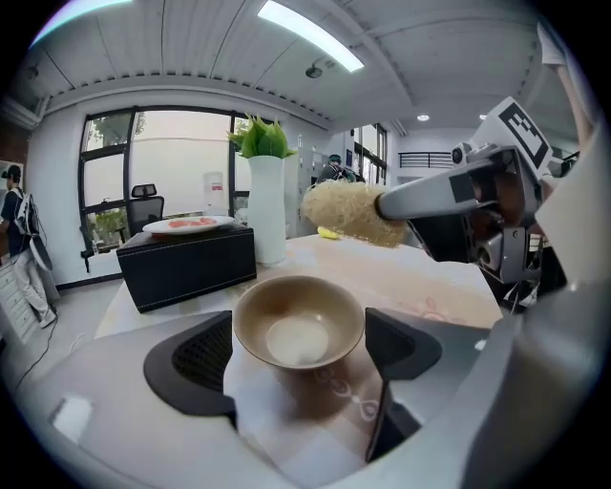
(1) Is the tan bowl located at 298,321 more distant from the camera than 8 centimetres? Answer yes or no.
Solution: Yes.
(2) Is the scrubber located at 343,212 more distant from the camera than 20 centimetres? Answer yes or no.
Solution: No.
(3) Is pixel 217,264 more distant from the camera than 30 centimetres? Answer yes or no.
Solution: No.
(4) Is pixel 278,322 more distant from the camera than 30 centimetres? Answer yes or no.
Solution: No.
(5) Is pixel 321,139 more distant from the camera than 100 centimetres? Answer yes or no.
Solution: Yes.
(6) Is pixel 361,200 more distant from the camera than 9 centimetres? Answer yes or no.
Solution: Yes.
